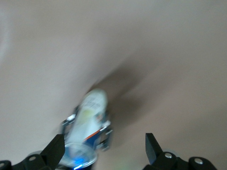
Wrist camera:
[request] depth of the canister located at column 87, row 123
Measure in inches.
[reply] 12.5
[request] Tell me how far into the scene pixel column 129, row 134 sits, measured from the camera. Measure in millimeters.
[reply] 520
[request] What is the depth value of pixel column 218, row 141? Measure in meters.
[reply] 0.499
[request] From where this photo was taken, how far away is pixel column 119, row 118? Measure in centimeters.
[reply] 48.1
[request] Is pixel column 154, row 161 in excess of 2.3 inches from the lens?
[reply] Yes
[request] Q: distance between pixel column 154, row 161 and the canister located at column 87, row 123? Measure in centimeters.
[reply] 23.3
